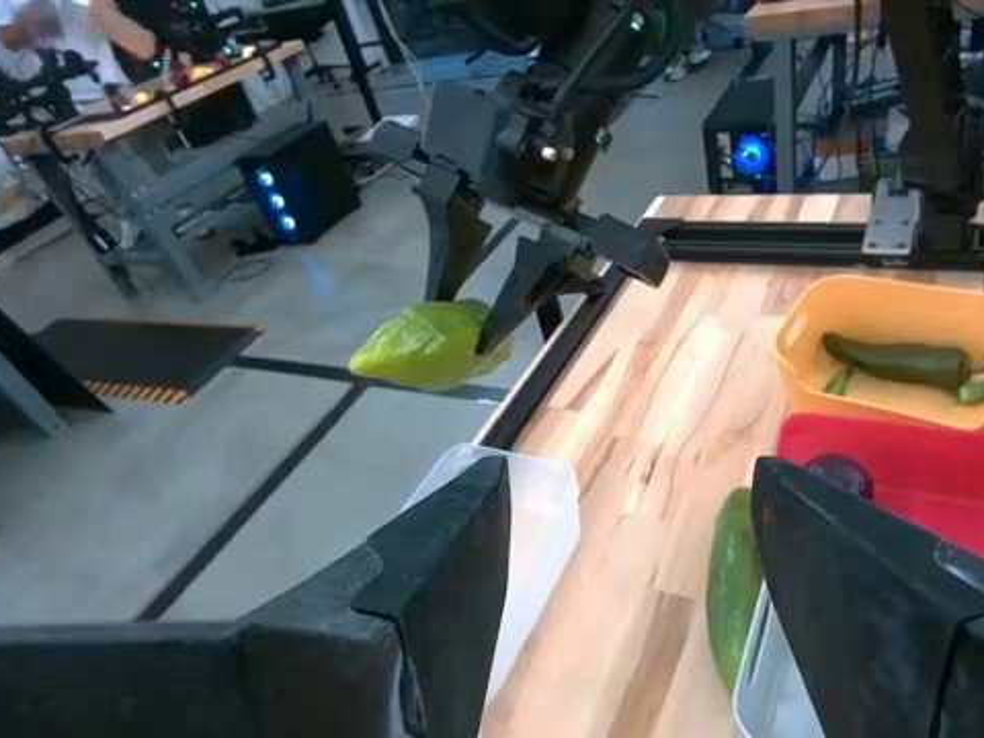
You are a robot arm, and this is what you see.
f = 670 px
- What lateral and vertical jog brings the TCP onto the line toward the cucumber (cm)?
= right 9.8; down 22.7
